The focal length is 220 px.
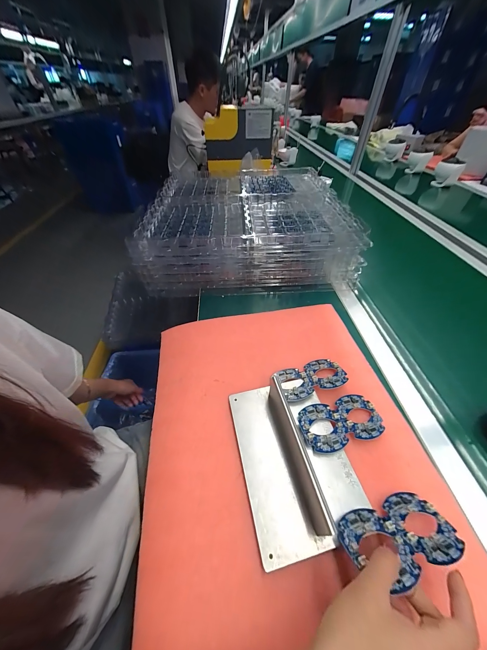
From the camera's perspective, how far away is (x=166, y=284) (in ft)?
1.810

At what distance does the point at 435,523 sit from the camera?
0.251 metres

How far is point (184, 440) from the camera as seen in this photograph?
1.071ft

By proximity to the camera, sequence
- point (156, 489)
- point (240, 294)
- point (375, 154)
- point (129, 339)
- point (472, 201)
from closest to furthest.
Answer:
point (156, 489)
point (240, 294)
point (129, 339)
point (472, 201)
point (375, 154)

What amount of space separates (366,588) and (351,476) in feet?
0.368

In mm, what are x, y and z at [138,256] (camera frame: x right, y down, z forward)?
(-238, -155, 505)

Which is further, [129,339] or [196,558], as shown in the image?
[129,339]

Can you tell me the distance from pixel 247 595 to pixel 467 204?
6.228 feet

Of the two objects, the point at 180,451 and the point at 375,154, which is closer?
the point at 180,451

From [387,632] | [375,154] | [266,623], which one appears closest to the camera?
[387,632]

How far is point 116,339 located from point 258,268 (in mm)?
783

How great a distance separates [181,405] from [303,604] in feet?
0.854

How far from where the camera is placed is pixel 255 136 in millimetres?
1141

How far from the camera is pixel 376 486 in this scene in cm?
28.2

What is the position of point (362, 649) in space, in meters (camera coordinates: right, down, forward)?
(0.084, 0.231, 0.160)

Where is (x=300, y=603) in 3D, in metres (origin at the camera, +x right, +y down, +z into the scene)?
(0.056, 0.276, 0.222)

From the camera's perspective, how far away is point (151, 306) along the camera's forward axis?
115.8 cm

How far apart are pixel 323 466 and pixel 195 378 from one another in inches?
9.38

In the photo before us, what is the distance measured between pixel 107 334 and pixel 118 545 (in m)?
0.823

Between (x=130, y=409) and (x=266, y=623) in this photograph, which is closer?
(x=266, y=623)

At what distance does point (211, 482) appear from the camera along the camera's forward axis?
0.294m

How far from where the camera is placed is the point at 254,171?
0.896 m

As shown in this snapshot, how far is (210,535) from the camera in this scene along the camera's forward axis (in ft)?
0.857
